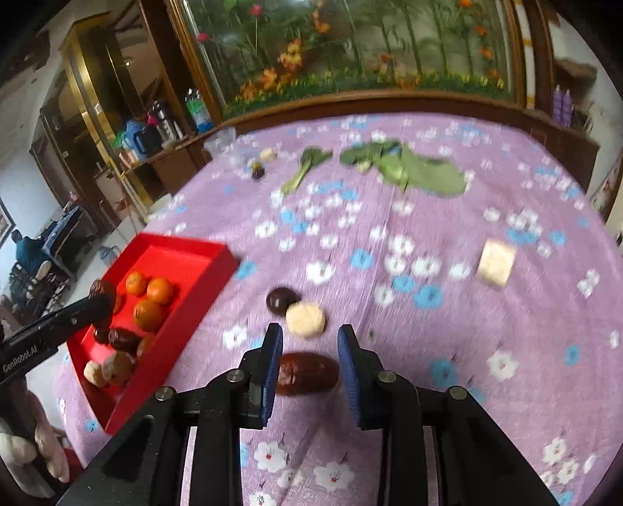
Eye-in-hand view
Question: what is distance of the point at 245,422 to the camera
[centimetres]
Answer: 6.6

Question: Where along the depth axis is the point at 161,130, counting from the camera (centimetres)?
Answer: 132.2

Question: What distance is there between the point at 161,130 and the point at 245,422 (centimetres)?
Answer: 198.2

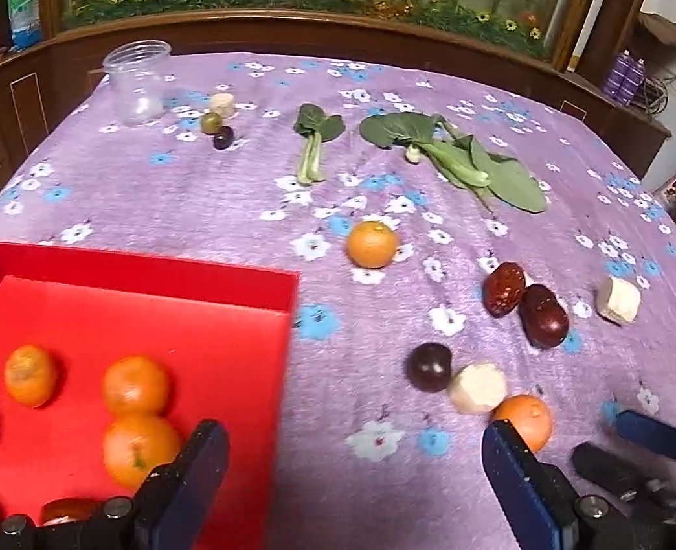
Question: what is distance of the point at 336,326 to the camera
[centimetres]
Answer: 23.6

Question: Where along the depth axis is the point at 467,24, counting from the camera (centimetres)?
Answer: 114.5

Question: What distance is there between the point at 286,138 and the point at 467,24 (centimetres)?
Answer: 117.1

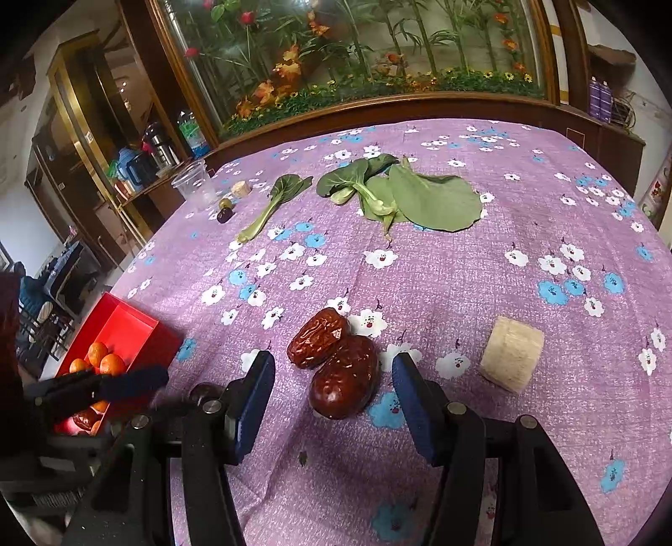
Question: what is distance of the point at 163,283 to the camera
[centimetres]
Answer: 30.2

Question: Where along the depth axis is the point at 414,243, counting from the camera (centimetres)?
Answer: 21.1

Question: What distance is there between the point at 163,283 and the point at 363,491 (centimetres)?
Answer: 33.8

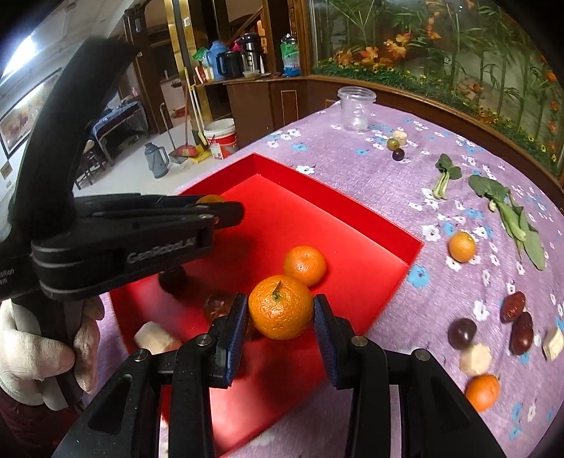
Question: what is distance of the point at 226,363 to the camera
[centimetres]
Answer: 7.0

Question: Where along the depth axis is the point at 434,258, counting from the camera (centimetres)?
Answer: 18.1

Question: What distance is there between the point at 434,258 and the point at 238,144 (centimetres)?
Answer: 182.7

